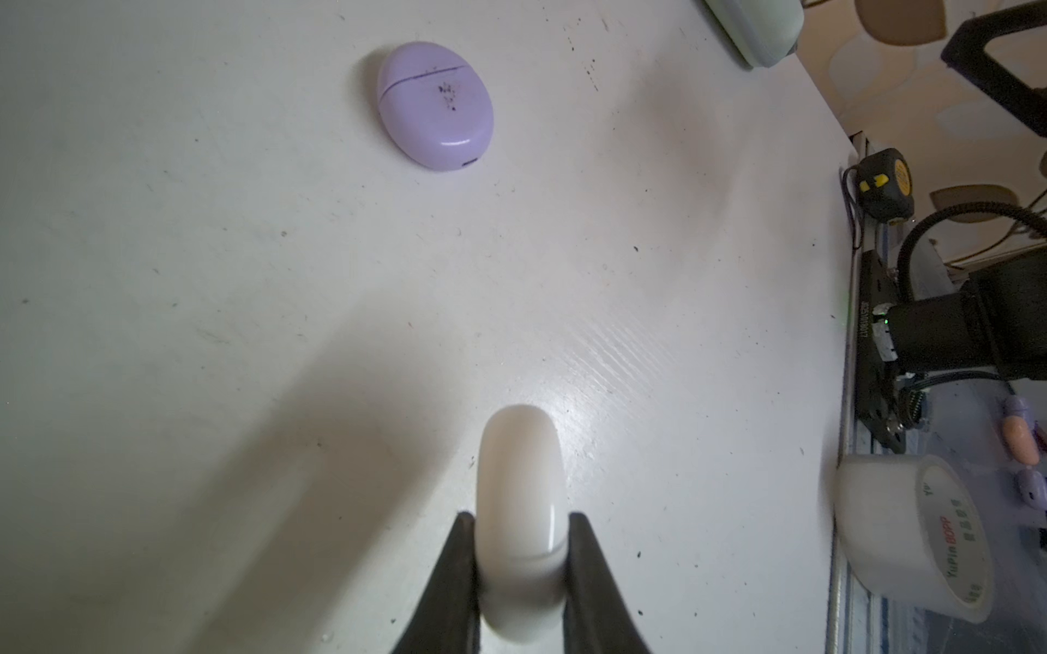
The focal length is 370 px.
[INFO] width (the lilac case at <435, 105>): 5 cm
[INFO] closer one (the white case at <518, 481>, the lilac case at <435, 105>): the white case
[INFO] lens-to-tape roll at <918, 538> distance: 23 cm
